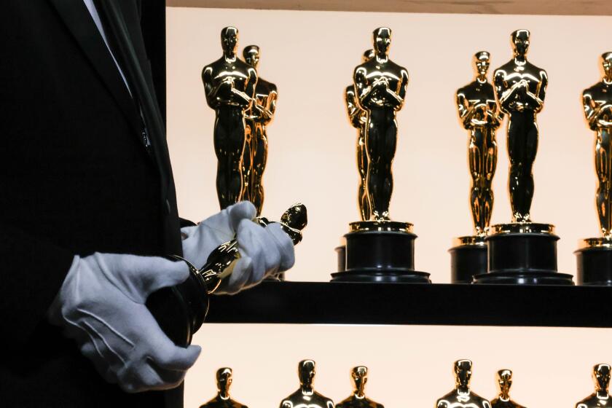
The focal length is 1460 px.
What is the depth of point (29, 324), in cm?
136.0
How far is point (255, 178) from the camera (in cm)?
233.6
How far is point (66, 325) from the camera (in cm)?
137.6
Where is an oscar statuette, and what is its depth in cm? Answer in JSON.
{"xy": [375, 160], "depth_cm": 220.5}
